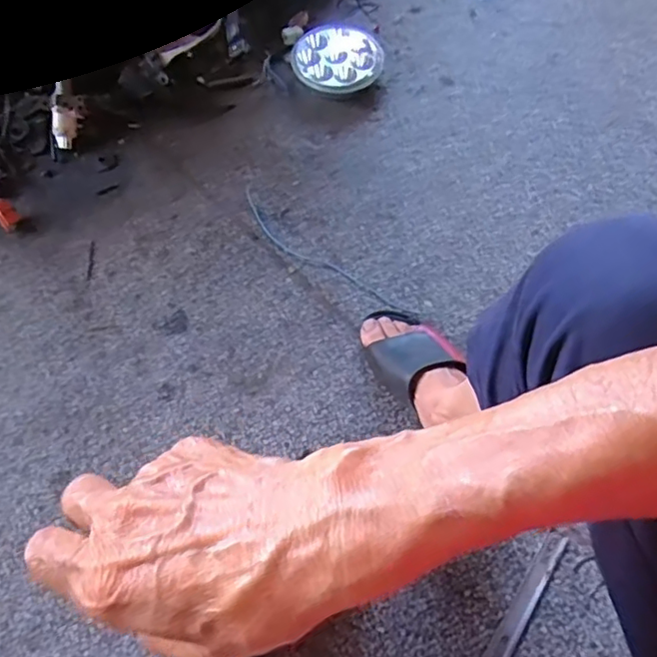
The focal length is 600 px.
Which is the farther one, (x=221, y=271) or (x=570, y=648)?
(x=221, y=271)

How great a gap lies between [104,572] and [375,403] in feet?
1.641

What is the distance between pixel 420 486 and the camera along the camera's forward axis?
19.4 cm

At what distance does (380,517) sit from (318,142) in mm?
724

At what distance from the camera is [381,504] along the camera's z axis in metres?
0.193

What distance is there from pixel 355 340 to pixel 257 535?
1.730 feet

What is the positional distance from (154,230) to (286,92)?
289mm

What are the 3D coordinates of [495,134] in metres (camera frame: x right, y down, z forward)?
(0.238, -0.276, 0.848)

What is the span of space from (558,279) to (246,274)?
21.01 inches

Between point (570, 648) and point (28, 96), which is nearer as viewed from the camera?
point (570, 648)

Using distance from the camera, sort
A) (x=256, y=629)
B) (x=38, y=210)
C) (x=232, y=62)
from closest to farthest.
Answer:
(x=256, y=629) < (x=38, y=210) < (x=232, y=62)

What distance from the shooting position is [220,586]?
0.650 feet

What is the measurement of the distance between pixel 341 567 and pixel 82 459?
1.810ft

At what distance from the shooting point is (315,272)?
2.493 feet

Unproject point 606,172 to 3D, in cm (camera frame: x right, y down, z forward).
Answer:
(38.0, -21.4, 81.4)

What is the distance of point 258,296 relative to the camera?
0.745 m

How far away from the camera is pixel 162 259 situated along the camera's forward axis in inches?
30.22

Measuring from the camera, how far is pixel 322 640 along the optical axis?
1.935ft

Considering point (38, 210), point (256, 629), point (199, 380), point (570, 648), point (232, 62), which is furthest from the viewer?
point (232, 62)

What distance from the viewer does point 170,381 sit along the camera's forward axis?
2.297ft

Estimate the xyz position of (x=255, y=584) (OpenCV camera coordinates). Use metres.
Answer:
(-0.024, 0.083, 0.193)

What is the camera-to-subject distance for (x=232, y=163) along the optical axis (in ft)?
2.711
